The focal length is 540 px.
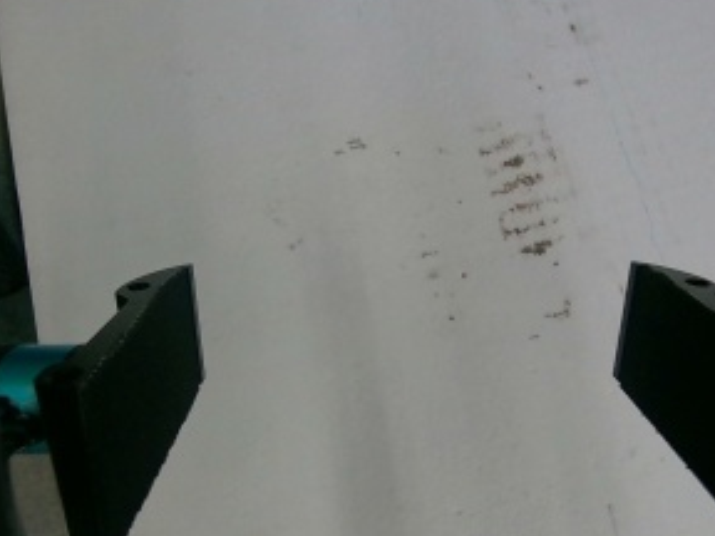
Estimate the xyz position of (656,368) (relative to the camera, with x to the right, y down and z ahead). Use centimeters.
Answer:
(5.1, 1.7, 9.2)

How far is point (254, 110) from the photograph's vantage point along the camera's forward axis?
26.8 cm

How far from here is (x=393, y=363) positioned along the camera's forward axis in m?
0.25

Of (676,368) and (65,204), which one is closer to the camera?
(676,368)

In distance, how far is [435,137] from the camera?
27.3 centimetres

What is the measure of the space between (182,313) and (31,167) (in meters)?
0.21

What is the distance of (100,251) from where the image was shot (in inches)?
9.88

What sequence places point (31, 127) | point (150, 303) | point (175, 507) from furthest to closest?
point (31, 127)
point (175, 507)
point (150, 303)

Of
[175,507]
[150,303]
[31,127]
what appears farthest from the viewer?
[31,127]

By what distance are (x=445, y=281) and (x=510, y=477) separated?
9.5 centimetres

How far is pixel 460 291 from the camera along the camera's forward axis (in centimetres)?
26.2

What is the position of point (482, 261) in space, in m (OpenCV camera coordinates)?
(0.061, -0.003, 0.265)

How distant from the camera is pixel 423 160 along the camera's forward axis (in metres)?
0.27

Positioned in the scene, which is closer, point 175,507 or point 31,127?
point 175,507

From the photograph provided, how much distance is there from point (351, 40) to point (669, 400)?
0.24 meters

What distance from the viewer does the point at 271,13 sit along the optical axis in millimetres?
277

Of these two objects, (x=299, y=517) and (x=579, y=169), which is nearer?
(x=299, y=517)

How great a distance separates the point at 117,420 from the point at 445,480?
206 millimetres

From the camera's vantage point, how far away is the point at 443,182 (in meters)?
0.27

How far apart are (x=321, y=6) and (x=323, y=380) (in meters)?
0.19

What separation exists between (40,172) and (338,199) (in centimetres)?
14.3

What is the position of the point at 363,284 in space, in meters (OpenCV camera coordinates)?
(0.003, 0.008, 0.259)

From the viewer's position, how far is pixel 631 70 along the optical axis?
28.9 cm
